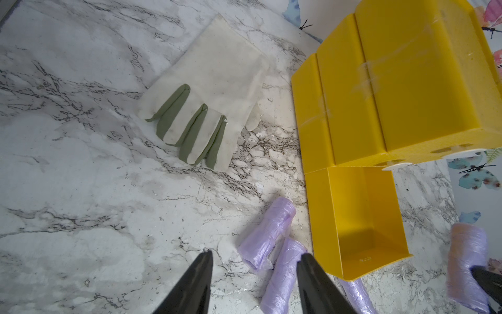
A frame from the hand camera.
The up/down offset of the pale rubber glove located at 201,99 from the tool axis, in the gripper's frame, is 42 mm up.
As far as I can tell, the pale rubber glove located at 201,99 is 278 mm from the camera.
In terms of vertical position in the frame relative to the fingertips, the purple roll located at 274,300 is further down.
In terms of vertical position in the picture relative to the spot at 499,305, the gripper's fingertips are further up.
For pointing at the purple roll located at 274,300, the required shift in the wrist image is down.
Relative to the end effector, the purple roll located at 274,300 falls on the right.
